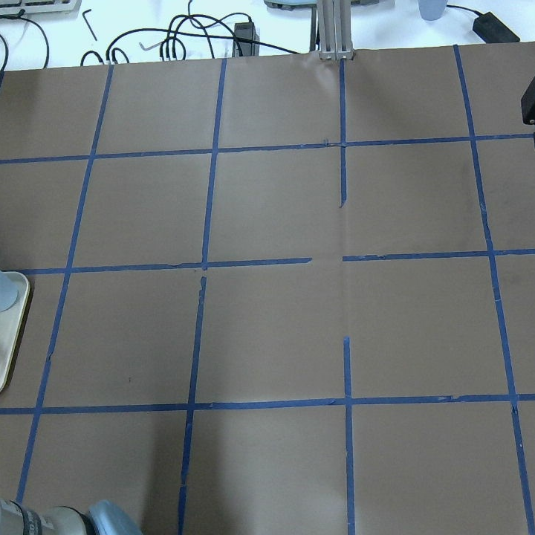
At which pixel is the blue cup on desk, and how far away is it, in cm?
(429, 10), 118.2 cm
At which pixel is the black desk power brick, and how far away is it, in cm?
(486, 25), 116.6 cm
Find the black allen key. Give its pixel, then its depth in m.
(87, 11), 1.288 m
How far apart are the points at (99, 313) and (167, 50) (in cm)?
64.4
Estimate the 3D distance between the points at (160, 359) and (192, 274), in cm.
15.2
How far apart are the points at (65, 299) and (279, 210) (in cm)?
39.3
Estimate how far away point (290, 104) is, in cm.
103.2
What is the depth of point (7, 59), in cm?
123.9
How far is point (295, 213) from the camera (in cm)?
92.9
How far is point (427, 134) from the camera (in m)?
0.981
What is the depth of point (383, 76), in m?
1.044
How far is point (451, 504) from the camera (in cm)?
71.7
